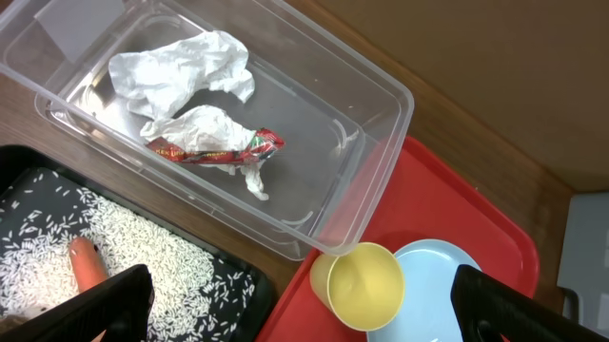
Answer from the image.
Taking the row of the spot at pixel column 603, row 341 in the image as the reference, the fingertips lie above it.
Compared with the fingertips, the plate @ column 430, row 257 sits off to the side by 162 mm to the right.
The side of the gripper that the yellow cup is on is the right.
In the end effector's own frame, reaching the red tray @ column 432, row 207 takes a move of 172 mm to the right, 154 mm down and 282 mm forward.
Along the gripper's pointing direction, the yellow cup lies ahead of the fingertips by 168 mm.
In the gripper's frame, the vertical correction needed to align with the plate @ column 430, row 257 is 201 mm down.
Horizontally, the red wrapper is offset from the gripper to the left.
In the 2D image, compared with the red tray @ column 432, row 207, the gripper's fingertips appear lower.
